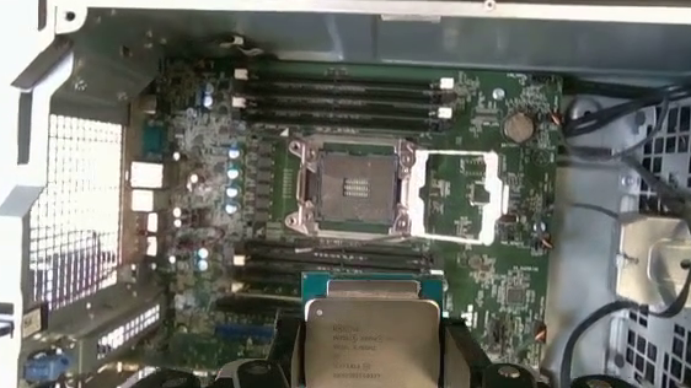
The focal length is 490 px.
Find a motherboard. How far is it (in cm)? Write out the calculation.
Pixel: (337, 168)
Endpoints: (166, 212), (551, 233)
Apparent size = sqrt((551 - 166)**2 + (233 - 212)**2) = 386 px
Physical size ~ 28.8 cm
Distance = focal length * physical size / apparent size = 490 * 28.8 / 386 = 36.6 cm
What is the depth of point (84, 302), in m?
0.30
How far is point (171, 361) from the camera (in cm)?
37.2
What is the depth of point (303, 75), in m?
0.36
